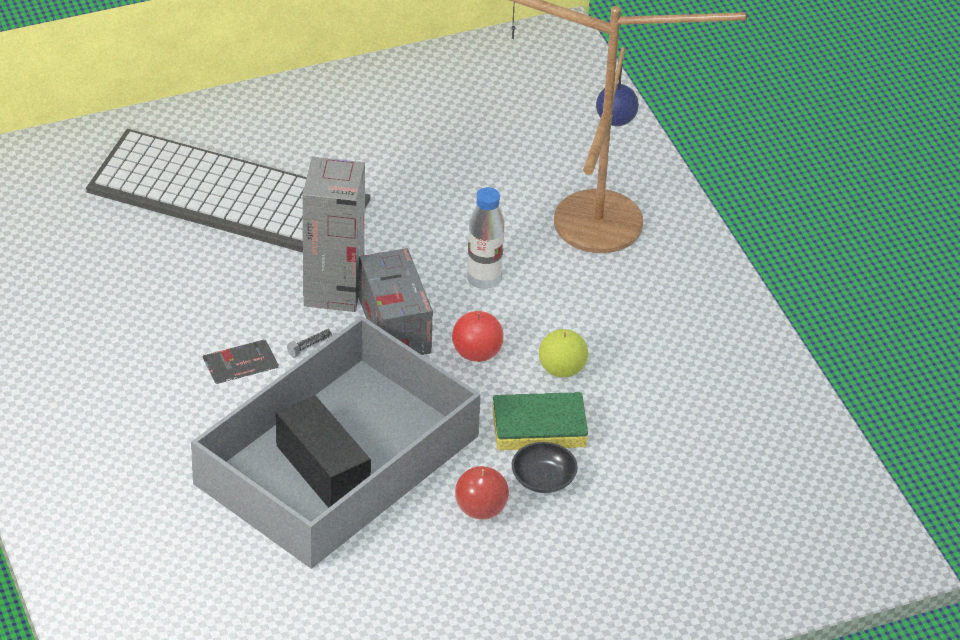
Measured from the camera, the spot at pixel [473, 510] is 12 feet away.
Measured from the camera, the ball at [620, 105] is 13 feet away.
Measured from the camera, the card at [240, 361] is 13 feet away.
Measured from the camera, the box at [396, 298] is 13 feet away.
